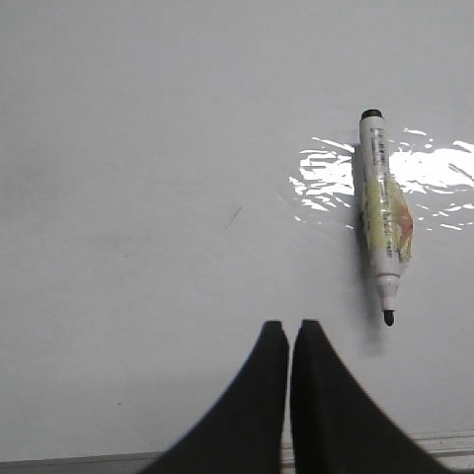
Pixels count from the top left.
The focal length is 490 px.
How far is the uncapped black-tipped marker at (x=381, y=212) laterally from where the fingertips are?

5.3 cm to the right, more or less.

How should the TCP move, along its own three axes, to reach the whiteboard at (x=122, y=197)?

Go 10.0 cm to the left, 2.2 cm down and 18.7 cm forward.

